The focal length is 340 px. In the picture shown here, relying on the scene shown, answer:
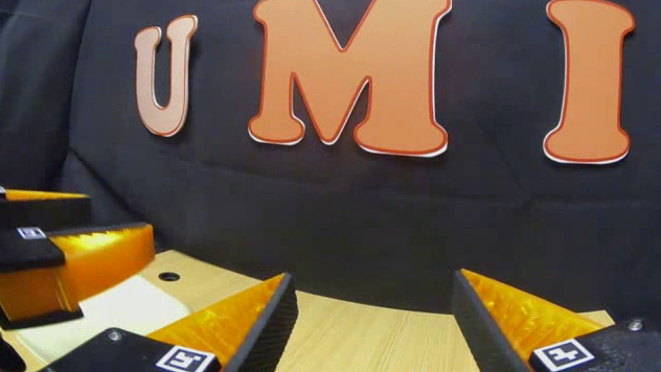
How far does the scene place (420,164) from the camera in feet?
1.582

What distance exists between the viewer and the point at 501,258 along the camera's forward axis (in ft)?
1.586

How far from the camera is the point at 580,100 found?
14.51 inches

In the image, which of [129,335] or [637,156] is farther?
[637,156]

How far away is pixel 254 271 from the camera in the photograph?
69.8 cm

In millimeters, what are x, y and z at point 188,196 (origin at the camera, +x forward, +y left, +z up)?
(703, 315, -38)

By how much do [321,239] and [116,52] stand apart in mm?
770

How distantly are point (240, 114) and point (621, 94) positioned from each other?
2.117ft

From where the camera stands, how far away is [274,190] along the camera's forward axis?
600 mm

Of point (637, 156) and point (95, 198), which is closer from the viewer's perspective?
point (637, 156)

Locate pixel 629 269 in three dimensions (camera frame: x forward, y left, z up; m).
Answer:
(0.395, -0.502, -0.200)

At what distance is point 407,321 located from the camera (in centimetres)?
56.7

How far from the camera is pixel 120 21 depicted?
2.289 ft

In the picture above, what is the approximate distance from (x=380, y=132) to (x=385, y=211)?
0.475ft

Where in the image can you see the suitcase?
[116,307]

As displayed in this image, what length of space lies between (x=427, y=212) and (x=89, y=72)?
993mm

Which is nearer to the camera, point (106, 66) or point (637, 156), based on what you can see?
point (637, 156)

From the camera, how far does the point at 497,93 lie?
41.5 centimetres
